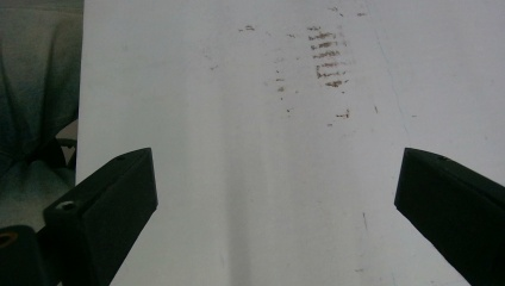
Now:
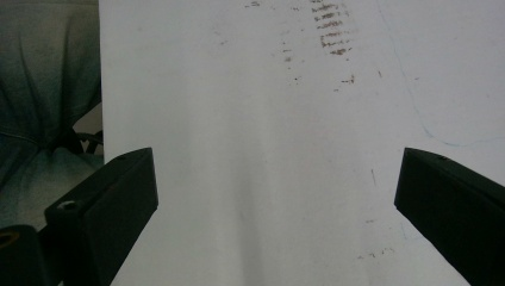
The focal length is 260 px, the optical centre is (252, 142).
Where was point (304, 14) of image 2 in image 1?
[300, 42]
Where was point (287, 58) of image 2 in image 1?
[280, 88]
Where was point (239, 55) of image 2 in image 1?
[230, 82]
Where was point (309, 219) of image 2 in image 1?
[294, 266]
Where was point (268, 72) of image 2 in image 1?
[259, 101]
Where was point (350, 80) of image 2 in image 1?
[345, 115]
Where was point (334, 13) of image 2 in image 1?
[331, 43]
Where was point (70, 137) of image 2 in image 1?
[51, 148]
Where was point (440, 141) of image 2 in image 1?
hidden
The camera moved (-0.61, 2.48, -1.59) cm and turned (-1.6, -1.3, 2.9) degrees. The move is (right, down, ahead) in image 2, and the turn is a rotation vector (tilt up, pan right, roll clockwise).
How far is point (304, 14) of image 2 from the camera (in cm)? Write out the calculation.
Same point in image 1: (300, 42)
Lens distortion: small
Without the rotation = (300, 42) rotated by (1.6, 1.3, -2.9) degrees = (301, 31)
Shift in y = 31 - 14 = 17 px
Pixels from centre = 31 - 142 = -111 px
Depth = (focal length × move down - pixels from centre × move ahead) / shift = (260 × 2.48 - (-111) × (-1.59)) / 17 = (644.8 - 176.49) / 17 = 468.31 / 17 = 27.5 cm
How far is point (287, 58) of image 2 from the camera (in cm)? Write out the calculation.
Same point in image 1: (280, 88)
Lens distortion: small
Without the rotation = (280, 88) rotated by (1.6, 1.3, -2.9) degrees = (283, 79)
Shift in y = 79 - 58 = 21 px
Pixels from centre = 79 - 142 = -63 px
Depth = (focal length × move down - pixels from centre × move ahead) / shift = (260 × 2.48 - (-63) × (-1.59)) / 21 = (644.8 - 100.17) / 21 = 544.63 / 21 = 25.9 cm
